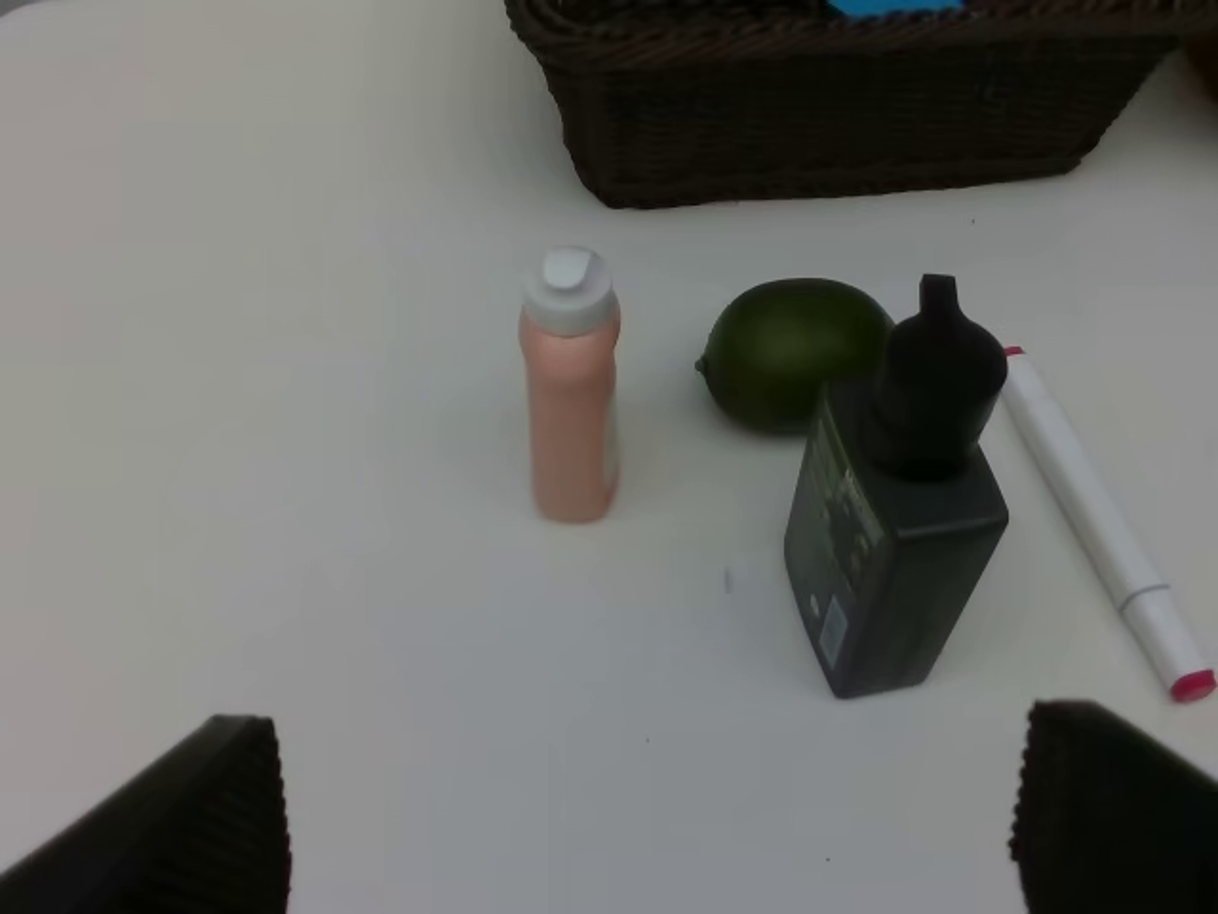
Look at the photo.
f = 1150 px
gripper opening for the pink bottle:
2.9 cm
measured depth of the pink bottle:
37.3 cm
